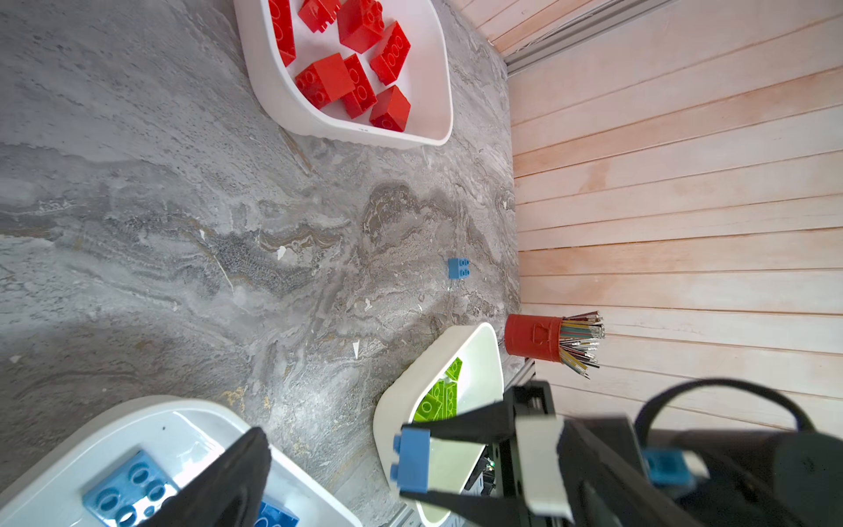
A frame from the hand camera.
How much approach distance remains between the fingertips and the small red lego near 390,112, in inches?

Around 12.7 inches

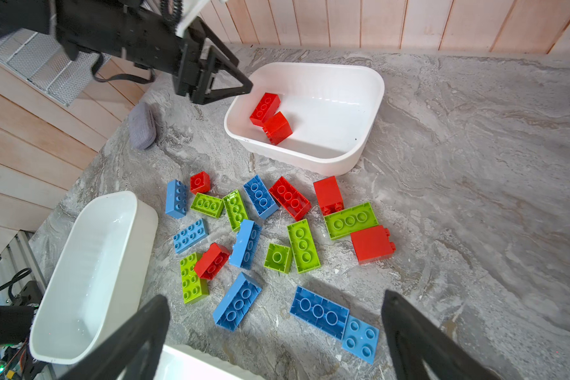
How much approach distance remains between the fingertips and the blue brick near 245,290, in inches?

Around 5.4 inches

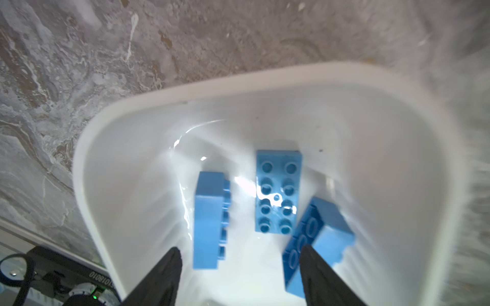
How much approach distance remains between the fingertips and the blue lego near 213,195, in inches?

Around 0.9 inches

